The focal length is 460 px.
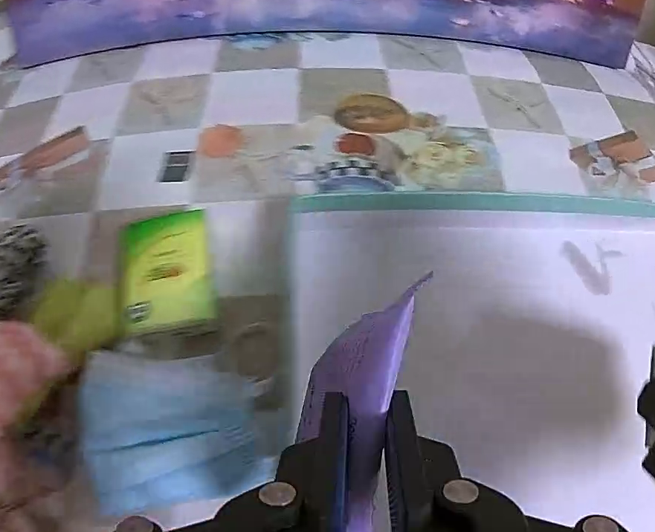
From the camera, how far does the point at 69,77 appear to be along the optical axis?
33.3 centimetres

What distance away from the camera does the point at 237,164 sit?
0.28 m

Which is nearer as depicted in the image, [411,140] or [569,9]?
[411,140]

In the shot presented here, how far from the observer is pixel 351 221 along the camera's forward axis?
0.835ft

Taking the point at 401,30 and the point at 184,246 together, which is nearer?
the point at 184,246

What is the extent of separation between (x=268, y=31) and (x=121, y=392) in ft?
1.00

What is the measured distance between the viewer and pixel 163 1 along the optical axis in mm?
322

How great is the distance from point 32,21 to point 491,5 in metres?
0.41

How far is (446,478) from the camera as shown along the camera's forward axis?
3.14 inches

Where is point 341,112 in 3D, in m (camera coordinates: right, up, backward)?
(0.009, 0.108, -0.309)

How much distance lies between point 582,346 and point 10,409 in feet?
0.98

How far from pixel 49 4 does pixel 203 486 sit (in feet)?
1.33

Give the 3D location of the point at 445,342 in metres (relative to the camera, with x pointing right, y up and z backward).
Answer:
(0.062, -0.040, -0.232)

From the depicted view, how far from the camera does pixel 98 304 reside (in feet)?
0.74

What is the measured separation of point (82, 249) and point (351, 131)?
0.19 metres

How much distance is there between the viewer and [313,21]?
0.35 metres

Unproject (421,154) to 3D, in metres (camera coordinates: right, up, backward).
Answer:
(0.062, 0.075, -0.293)

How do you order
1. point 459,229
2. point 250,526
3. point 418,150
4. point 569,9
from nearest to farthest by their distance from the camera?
point 250,526 < point 459,229 < point 418,150 < point 569,9

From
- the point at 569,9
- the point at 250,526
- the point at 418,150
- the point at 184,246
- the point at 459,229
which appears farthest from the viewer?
the point at 569,9

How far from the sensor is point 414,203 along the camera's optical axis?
0.25 metres

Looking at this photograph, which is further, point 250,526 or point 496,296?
point 496,296

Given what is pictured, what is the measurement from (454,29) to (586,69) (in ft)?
0.45

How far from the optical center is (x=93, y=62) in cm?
34.2
